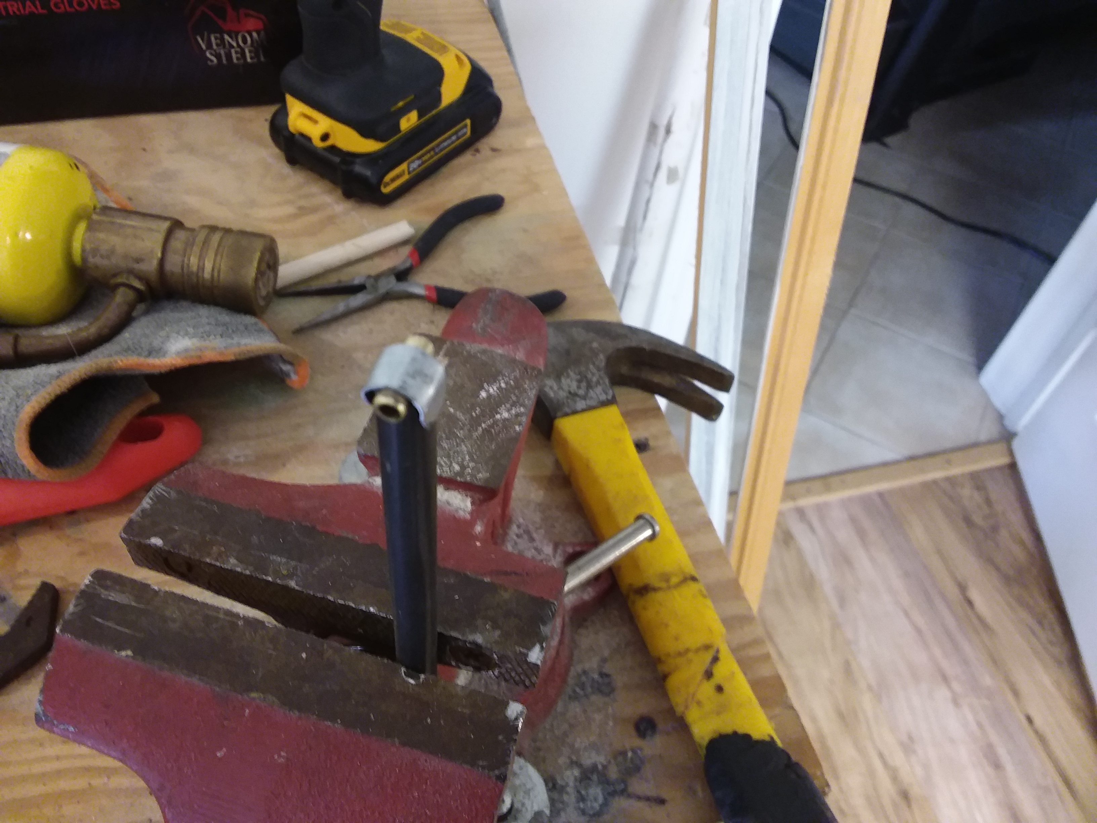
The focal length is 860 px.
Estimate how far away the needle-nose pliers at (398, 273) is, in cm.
47.6
